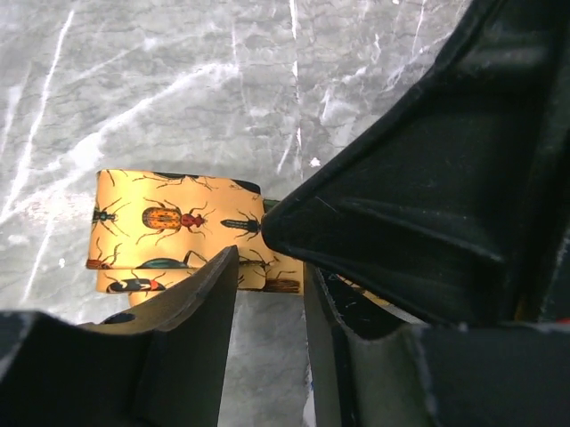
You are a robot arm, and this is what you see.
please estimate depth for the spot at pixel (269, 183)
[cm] 19.6 centimeters
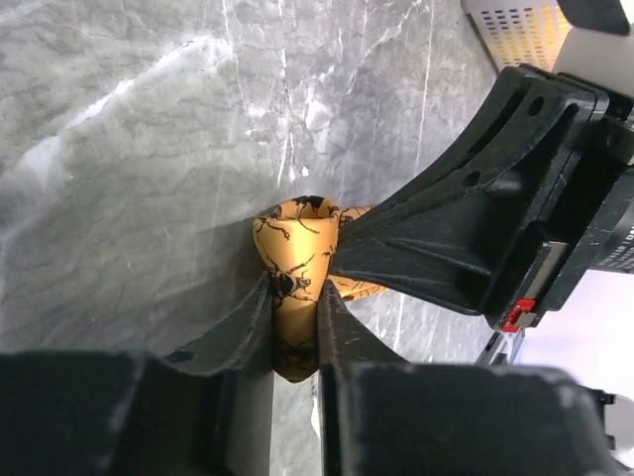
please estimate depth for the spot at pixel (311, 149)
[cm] 21.1 centimeters
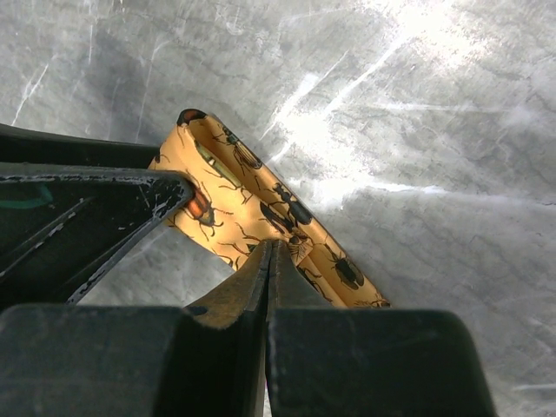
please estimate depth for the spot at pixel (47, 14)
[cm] 19.8 centimeters
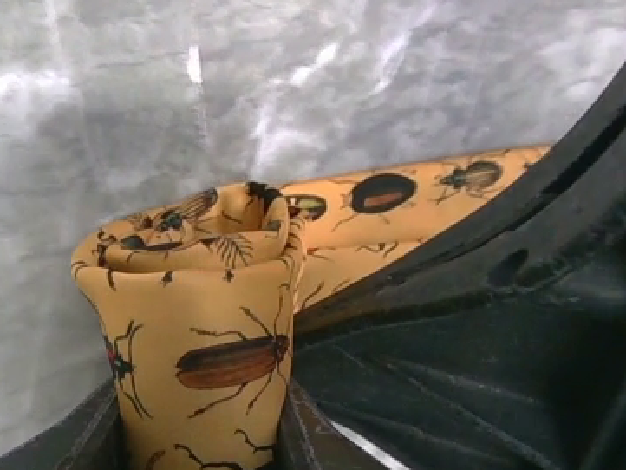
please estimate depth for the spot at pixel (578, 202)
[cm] 11.1 centimeters
